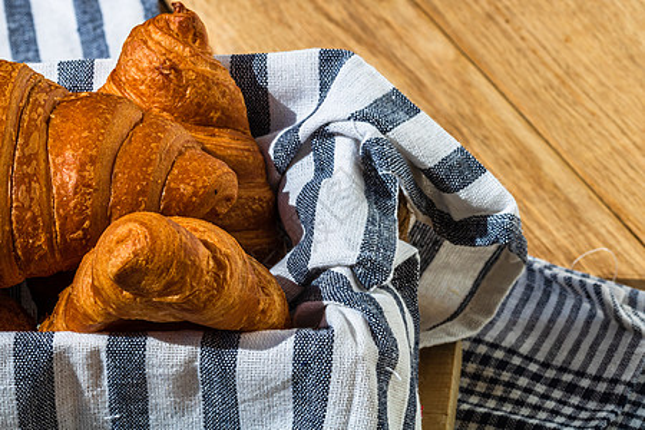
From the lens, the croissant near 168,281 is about 46 centimeters away.
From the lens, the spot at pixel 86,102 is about 51 centimeters away.
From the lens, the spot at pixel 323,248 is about 57 centimeters away.
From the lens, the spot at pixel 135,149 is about 51 centimeters away.
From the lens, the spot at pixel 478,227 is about 62 centimeters away.
